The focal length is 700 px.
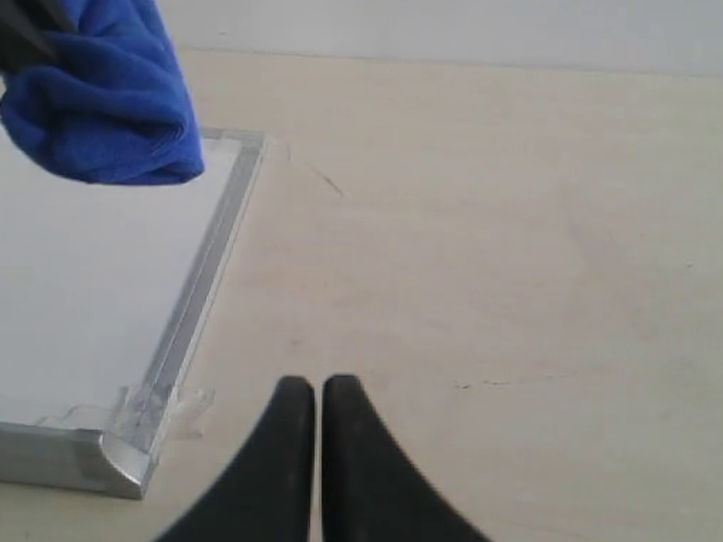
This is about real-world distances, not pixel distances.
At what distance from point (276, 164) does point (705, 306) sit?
0.285 meters

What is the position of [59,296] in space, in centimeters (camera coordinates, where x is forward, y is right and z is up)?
(38.2, -16.6, -1.4)

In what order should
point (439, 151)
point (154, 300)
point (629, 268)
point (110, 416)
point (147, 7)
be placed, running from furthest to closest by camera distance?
point (439, 151) → point (629, 268) → point (154, 300) → point (110, 416) → point (147, 7)

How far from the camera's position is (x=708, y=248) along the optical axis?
1.448 ft

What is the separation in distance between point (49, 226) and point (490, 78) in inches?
15.44

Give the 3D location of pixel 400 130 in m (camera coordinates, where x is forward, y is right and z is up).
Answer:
(0.545, 0.031, 0.110)

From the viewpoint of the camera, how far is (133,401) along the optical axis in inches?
12.93

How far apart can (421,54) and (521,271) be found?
0.306 metres

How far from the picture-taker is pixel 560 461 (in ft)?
1.034

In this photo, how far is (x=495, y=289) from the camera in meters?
0.402

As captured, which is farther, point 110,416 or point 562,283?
point 562,283

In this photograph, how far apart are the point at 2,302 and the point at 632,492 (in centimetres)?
32.4

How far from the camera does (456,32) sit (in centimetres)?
62.9

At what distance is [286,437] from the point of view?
93 millimetres

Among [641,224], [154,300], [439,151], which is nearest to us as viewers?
[154,300]

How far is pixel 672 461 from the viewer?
0.318 metres

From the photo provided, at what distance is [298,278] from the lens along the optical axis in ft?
1.322

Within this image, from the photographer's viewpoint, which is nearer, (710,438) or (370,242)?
(710,438)

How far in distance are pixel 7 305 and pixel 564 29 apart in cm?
50.0

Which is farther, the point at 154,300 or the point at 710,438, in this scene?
the point at 154,300

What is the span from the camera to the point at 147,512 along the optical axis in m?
0.289

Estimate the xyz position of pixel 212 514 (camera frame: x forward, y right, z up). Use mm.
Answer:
(76, -16, -26)

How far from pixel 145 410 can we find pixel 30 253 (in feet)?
0.487
